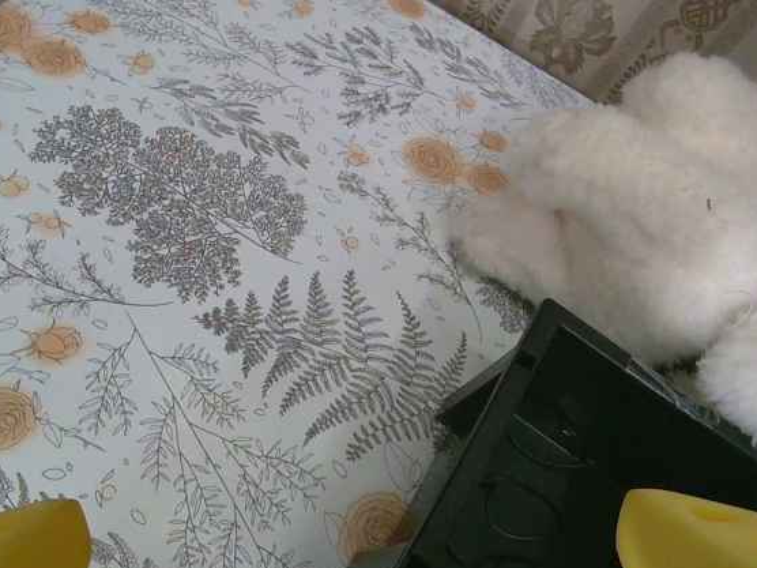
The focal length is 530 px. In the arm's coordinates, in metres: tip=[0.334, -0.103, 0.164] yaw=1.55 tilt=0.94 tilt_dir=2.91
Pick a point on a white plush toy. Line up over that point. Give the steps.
White plush toy: pixel (631, 218)
Going straight down, the gripper lands at: (252, 563)
Error right in the picture ≈ 0.143 m
Error up in the picture ≈ 0.132 m
Picture right, in the arm's axes = (cos(yaw), sin(yaw)) = (cos(1.55), sin(1.55)) = (0.021, 1.000)
Picture up, in the arm's axes = (-sin(yaw), cos(yaw)) = (-1.000, 0.021)
Move = error right × picture right + error up × picture up = 0.143 × (0.021, 1.000) + 0.132 × (-1.000, 0.021) = (-0.129, 0.146) m
New position = tip + move = (0.334, -0.103) + (-0.129, 0.146) = (0.205, 0.043) m
Length of the move = √((-0.129)² + 0.146²) = 0.195 m
Lined up already (within 0.02 m)? 0.195 ≥ 0.02, so no
